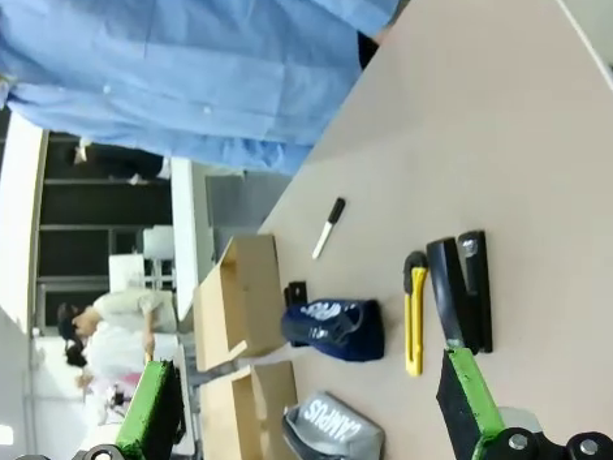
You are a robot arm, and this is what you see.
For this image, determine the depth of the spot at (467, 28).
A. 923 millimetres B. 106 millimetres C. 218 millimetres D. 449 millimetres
D
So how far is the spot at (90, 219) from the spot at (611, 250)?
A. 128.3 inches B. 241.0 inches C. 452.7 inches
B
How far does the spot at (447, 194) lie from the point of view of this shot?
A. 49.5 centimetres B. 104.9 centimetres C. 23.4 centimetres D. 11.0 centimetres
A
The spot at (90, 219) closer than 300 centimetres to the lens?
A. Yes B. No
B
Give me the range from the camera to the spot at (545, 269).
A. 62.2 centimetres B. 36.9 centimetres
B
